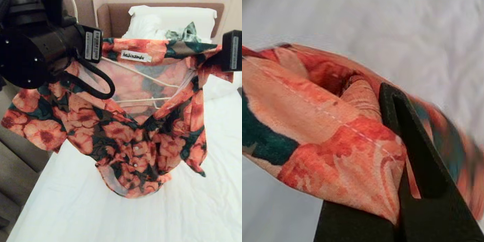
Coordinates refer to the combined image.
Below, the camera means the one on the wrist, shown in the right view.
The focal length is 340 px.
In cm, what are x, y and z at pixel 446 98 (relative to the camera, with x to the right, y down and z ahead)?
(17.5, -4.8, 72.8)

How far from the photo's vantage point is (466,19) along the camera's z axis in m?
0.77

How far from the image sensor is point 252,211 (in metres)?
0.73

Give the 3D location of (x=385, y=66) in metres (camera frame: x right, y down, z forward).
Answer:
(0.048, -0.126, 0.774)

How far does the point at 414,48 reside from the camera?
77.5cm

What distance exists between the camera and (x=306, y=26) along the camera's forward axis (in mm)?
832

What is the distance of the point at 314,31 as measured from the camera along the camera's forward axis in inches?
32.52

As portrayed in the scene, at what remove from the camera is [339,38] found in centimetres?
81.1

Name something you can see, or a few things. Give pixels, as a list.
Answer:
- shirt (306, 127)

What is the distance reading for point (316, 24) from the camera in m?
0.83

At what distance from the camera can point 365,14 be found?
0.82 m
